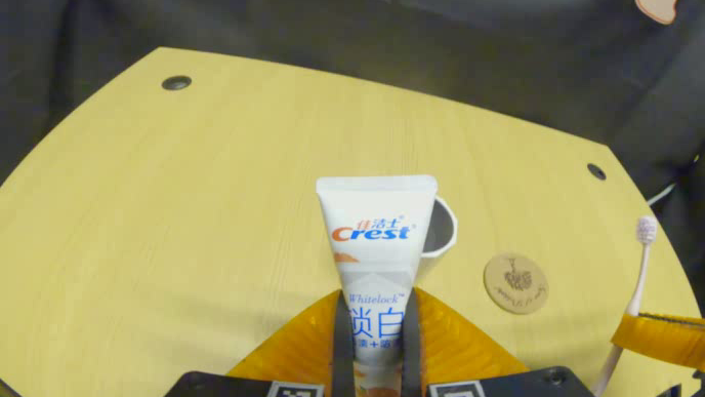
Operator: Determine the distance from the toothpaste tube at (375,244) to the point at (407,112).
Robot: 52.5 cm
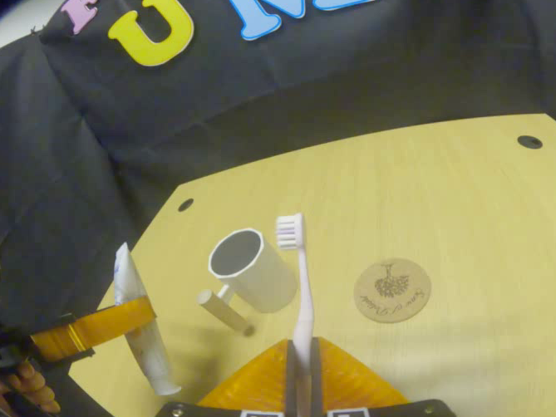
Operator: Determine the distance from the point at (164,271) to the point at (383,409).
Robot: 50.3 cm
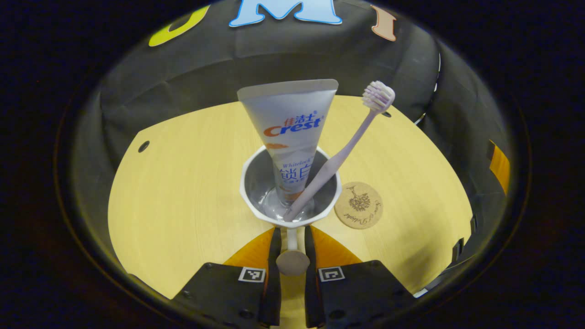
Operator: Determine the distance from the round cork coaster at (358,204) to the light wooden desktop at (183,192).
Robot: 32.9 cm
